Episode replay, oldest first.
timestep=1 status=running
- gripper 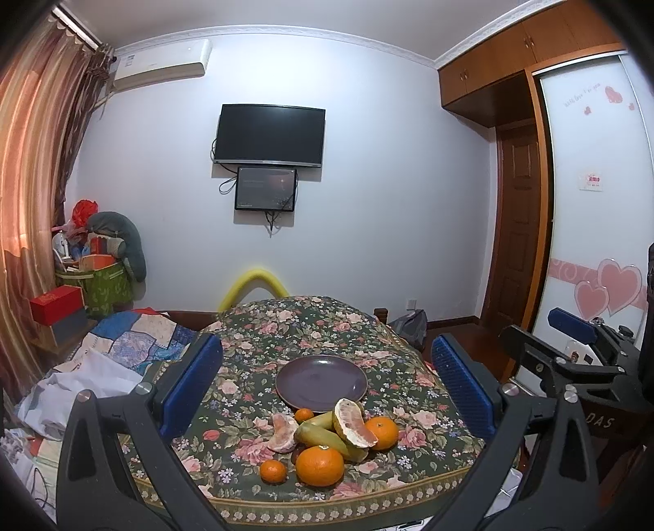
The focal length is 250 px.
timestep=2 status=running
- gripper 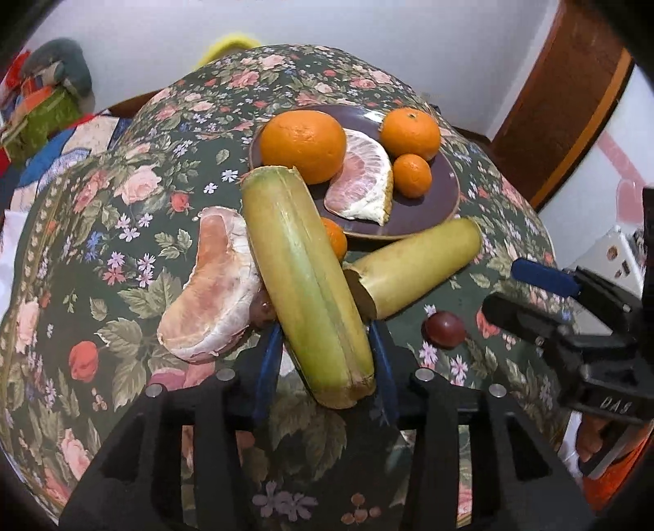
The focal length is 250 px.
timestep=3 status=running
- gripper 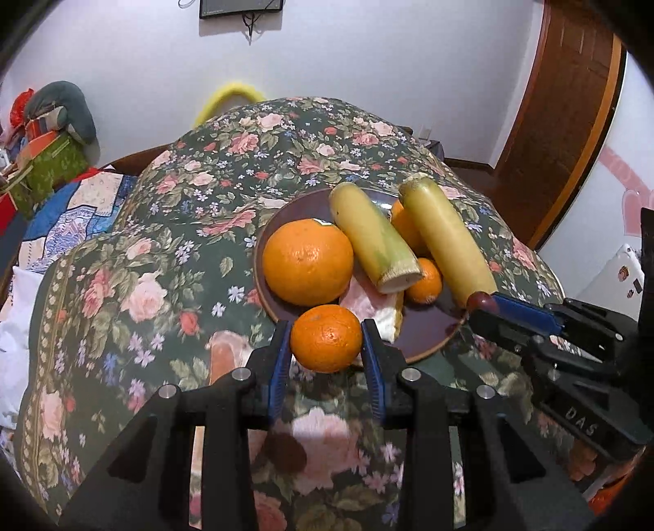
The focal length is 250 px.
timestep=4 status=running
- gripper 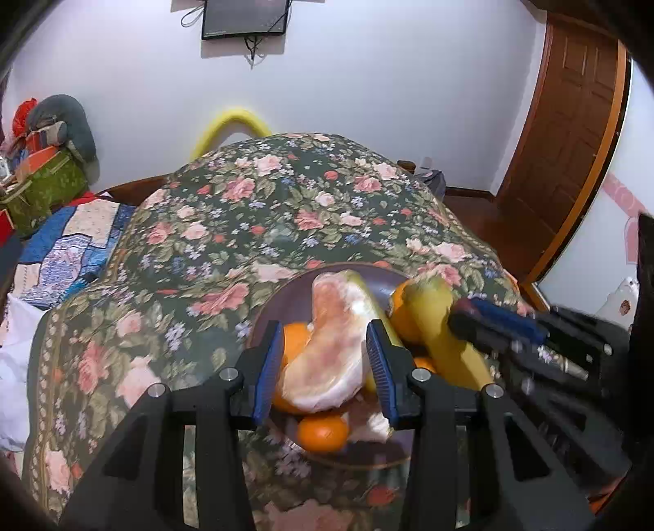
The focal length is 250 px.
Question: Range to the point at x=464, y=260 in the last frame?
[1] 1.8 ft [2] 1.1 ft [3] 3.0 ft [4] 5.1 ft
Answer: 2

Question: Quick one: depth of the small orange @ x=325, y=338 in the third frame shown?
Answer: 0.3 ft

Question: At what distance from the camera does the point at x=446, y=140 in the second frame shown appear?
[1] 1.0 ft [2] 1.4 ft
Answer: 1

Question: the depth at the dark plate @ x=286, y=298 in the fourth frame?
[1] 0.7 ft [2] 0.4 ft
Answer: 1

